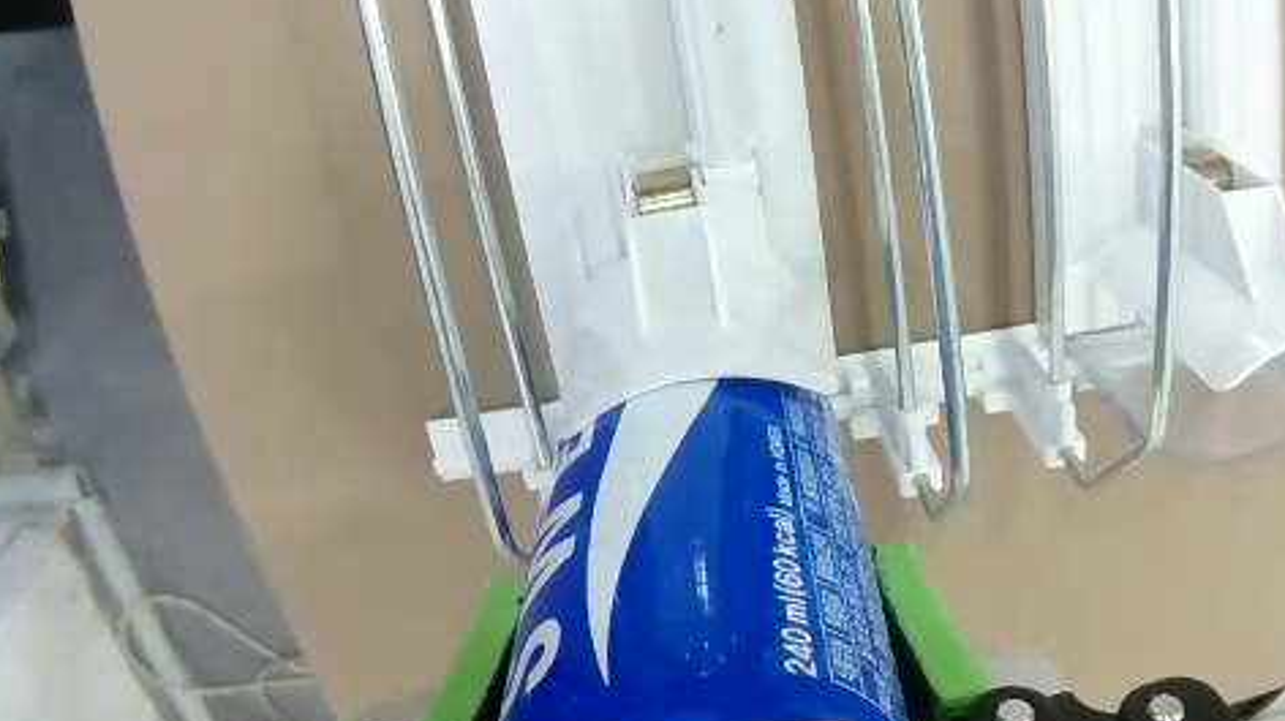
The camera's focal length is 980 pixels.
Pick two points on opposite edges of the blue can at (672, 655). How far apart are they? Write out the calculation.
True size ≈ 4.5 cm
Edges: (513, 655), (897, 655)
Size in pixels = 897 - 513 = 384 px
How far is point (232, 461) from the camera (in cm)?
24.3
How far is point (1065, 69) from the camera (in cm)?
20.0
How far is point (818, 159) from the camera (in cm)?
21.1
